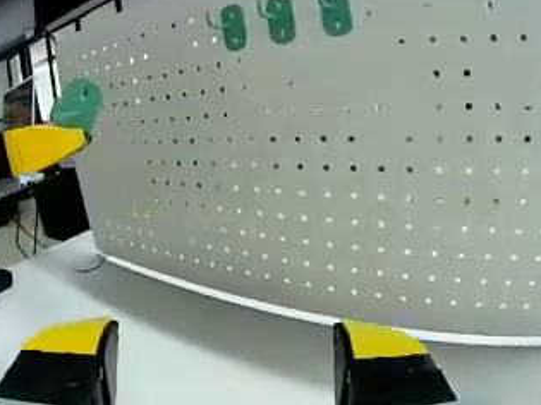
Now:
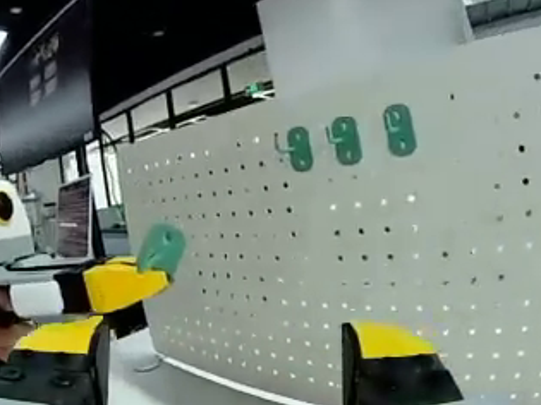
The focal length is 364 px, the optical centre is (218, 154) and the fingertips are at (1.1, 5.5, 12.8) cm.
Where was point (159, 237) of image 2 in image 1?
[76, 93]
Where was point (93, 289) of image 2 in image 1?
[12, 149]
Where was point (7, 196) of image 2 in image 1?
out of view
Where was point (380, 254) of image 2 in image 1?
[314, 136]
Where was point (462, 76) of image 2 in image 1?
out of view
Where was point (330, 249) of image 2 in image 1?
[263, 130]
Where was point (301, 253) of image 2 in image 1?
[234, 134]
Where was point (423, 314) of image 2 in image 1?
[358, 203]
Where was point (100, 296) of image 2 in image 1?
[19, 156]
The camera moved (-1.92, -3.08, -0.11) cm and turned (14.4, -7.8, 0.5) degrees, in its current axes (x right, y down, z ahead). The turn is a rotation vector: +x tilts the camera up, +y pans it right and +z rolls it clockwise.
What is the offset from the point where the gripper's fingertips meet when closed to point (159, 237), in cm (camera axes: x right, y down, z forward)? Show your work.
In image 1: (76, 93)
Lens distortion: too large to triangulate
Depth ≈ 21.3 cm
Right of the camera ≈ -3.6 cm
Down from the camera ≈ 5.1 cm
From the fingertips = (right, down, depth) - fingertips = (-3.6, 5.1, 21.3) - (1.1, 5.5, 12.8) = (-4.7, -0.4, 8.5) cm
Between the fingers? no
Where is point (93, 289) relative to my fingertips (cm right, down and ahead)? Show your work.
In image 1: (12, 149)
Lens distortion: too large to triangulate
Depth ≈ 19.2 cm
Right of the camera ≈ -7.2 cm
Down from the camera ≈ 7.8 cm
From the fingertips = (right, down, depth) - fingertips = (-7.2, 7.8, 19.2) - (1.1, 5.5, 12.8) = (-8.3, 2.3, 6.4) cm
Between the fingers? no
